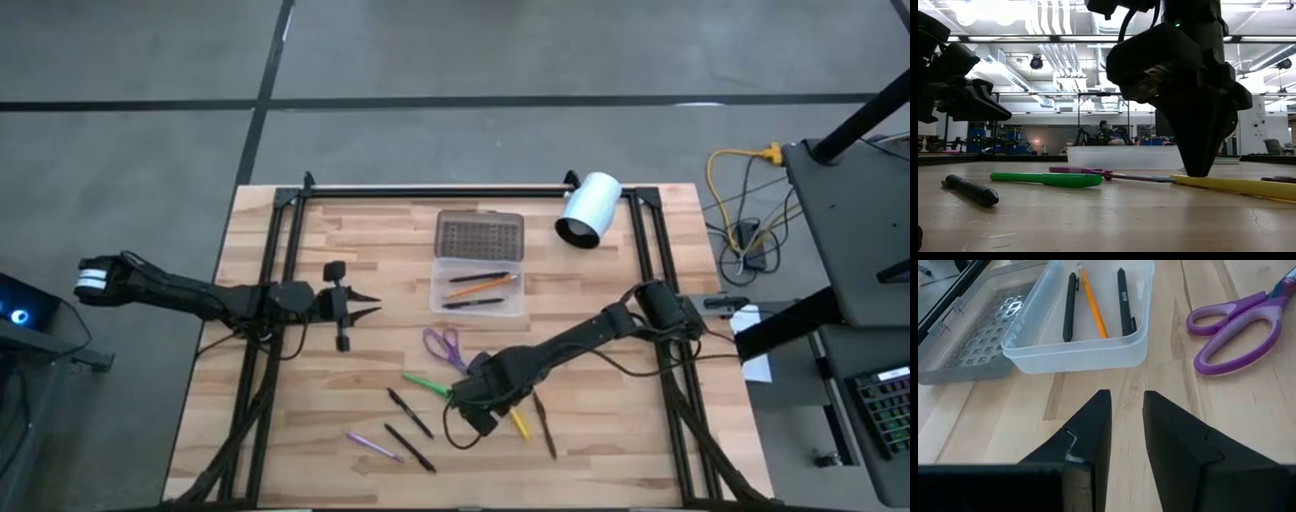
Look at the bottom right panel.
sideways offset the orange pencil located at (1094,306) vs gripper

16 millimeters left

Report the distance the orange pencil located at (1094,306) lies ahead of the fingertips along the gripper's heading.

224 millimeters

